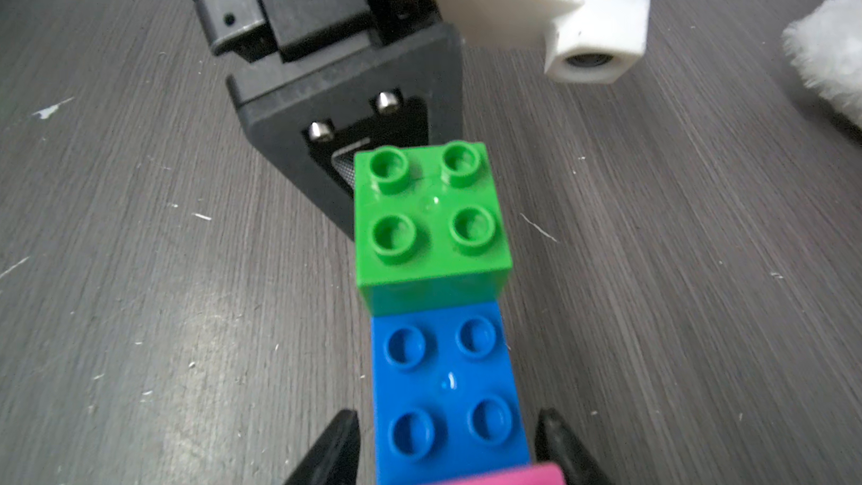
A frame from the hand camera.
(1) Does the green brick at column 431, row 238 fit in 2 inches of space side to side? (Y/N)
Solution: Y.
